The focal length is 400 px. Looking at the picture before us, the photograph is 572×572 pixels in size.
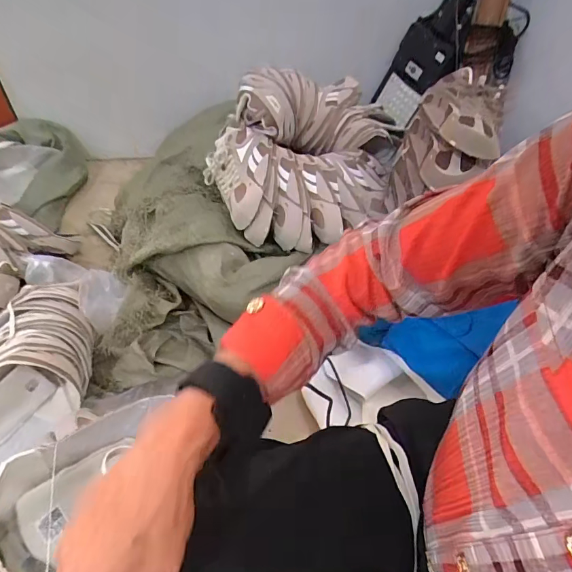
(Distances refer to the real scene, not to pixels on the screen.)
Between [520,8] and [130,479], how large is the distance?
1.339 meters

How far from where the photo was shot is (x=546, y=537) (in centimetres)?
19.2

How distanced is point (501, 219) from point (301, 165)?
0.648 m

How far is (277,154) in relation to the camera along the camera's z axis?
2.719 ft

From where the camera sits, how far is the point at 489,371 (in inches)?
9.01

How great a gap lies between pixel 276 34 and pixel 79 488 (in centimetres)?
69.3

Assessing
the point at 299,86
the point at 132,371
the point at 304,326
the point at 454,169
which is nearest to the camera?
the point at 304,326

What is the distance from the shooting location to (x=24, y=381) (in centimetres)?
71.0

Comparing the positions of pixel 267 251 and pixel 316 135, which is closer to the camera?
pixel 267 251

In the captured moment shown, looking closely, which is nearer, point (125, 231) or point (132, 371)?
point (132, 371)

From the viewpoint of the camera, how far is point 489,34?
1.051 m

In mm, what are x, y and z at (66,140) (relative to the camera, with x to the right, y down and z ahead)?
(-659, -438, 1217)

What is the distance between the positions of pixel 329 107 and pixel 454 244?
2.569ft

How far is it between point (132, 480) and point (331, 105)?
905mm

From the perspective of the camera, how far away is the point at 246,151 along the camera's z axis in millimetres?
803

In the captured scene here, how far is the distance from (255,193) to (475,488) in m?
0.639

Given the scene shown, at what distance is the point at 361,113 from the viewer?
0.969 m

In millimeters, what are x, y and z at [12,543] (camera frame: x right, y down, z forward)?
(-267, 252, 395)

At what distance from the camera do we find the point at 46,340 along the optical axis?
71.0 centimetres

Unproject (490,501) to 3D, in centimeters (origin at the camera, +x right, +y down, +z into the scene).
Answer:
(10.7, 11.3, 21.3)

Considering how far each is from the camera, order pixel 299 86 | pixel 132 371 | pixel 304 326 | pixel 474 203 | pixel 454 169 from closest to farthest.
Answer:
pixel 474 203, pixel 304 326, pixel 454 169, pixel 132 371, pixel 299 86

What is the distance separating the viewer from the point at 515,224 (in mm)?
222
